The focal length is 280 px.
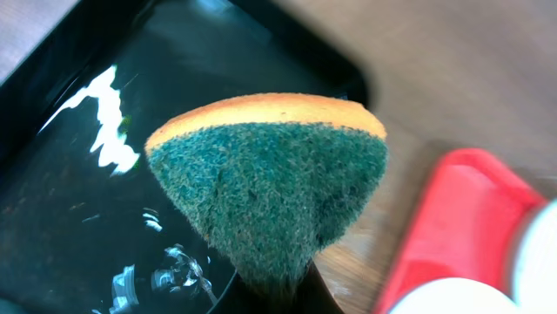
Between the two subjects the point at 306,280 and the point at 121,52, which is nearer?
the point at 306,280

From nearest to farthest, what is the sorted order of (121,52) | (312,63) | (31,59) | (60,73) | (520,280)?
(31,59)
(60,73)
(121,52)
(312,63)
(520,280)

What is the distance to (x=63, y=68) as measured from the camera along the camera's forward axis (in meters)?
0.173

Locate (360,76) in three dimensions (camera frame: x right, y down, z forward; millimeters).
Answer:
(62, -62, 214)

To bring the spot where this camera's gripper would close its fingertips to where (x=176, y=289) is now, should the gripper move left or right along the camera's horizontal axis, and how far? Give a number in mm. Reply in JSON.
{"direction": "left", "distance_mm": 69}

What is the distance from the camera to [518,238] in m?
0.280

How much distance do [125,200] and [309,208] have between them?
163 millimetres

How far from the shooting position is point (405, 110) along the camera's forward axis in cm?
26.6

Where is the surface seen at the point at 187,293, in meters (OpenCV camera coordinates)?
(-0.063, 0.092, 0.191)

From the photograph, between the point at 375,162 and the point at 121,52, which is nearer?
the point at 375,162

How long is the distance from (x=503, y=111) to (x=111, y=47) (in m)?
0.379

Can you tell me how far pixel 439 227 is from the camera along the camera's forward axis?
0.260 m

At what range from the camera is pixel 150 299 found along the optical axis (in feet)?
0.606

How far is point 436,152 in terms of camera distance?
0.892 ft

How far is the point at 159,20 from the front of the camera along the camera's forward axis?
204mm

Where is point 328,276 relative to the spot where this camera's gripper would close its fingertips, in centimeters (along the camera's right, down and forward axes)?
(4.0, 6.1, 13.0)

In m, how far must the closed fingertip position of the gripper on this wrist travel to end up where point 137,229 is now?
0.131

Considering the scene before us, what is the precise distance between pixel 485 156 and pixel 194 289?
0.280 meters

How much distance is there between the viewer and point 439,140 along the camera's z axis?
275mm

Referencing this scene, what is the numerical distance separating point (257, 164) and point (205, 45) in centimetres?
17.9

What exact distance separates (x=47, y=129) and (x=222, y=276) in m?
0.148

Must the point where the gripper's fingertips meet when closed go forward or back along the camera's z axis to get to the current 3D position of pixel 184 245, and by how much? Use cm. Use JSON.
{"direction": "forward", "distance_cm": 9.9}

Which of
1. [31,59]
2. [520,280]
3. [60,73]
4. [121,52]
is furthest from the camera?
[520,280]

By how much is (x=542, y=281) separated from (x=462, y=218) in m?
0.112

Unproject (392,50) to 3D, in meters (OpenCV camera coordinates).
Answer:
(0.108, -0.103, 0.269)

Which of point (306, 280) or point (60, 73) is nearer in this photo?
point (306, 280)

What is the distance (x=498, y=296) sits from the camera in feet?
0.814
